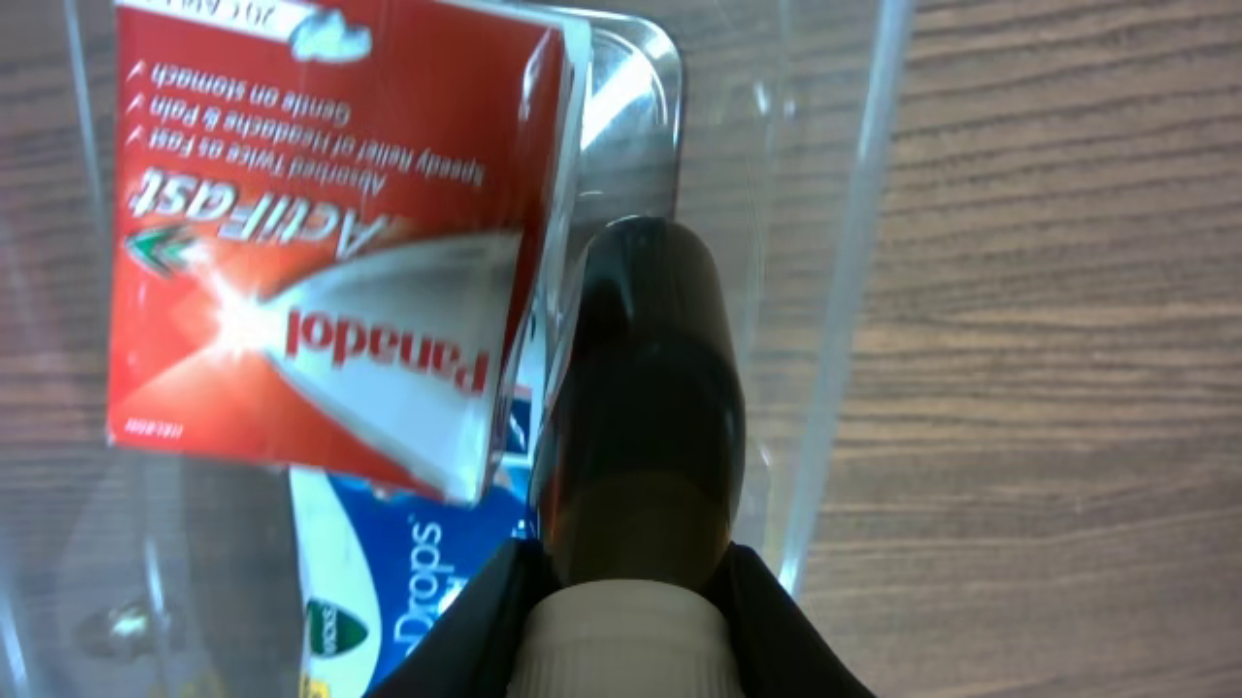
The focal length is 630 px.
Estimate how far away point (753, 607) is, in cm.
7.4
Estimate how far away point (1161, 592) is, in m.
0.258
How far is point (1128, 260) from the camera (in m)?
0.209
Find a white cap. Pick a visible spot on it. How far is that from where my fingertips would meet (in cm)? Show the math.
Where the fingertips would meet: pixel (617, 574), depth ≈ 9.5 cm
White cap: pixel (623, 636), depth ≈ 6.7 cm
Forward = object depth − fingertip depth = 6.7 − 9.5 = -2.8 cm
Right of the fingertips ≈ 0.1 cm
Down from the fingertips ≈ -0.3 cm
Distance = √(forward² + right² + down²) = √((-2.8)² + 0.1² + (-0.3)²) = 2.8 cm
